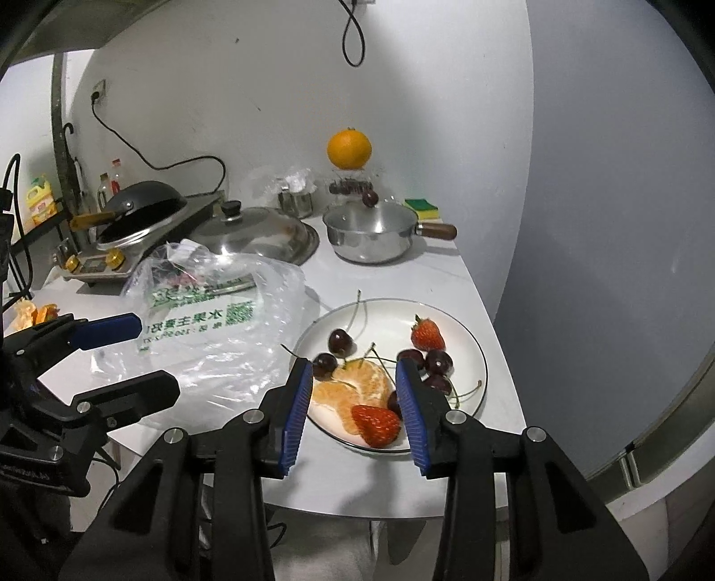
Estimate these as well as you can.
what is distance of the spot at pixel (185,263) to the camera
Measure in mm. Approximately 379 millimetres.
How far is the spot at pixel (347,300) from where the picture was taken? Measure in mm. Approximately 384 millimetres.
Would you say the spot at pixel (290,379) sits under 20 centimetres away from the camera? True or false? True.
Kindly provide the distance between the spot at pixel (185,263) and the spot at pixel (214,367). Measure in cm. Approximately 22.7 centimetres.
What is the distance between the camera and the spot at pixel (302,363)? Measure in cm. Approximately 11.5 centimetres.
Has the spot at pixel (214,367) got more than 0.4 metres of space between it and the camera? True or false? False.
